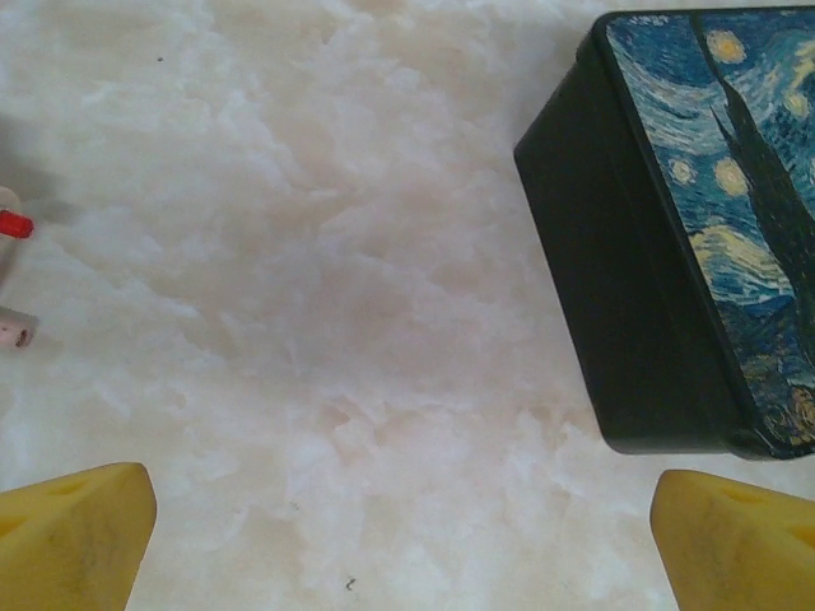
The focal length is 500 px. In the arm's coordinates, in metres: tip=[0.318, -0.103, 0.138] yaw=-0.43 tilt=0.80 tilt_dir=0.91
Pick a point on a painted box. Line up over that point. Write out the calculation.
Painted box: at (666, 159)
Where the gripper would land: (334, 481)
Gap right in the image ≈ 0.107 m
Gap up in the image ≈ 0.112 m
Image right, in the arm's axes = (cos(yaw), sin(yaw)) = (cos(-0.43), sin(-0.43)) = (0.909, -0.417)
Image up, in the arm's axes = (-sin(yaw), cos(yaw)) = (0.417, 0.909)
Move = gap right × image right + gap up × image up = 0.107 × (0.909, -0.417) + 0.112 × (0.417, 0.909) = (0.144, 0.057) m
Target = tip + move = (0.318, -0.103) + (0.144, 0.057) = (0.462, -0.046) m
Length of the move = √(0.144² + 0.057²) = 0.155 m
Lined up before the move (within 0.02 m)? 0.155 ≥ 0.02, so no
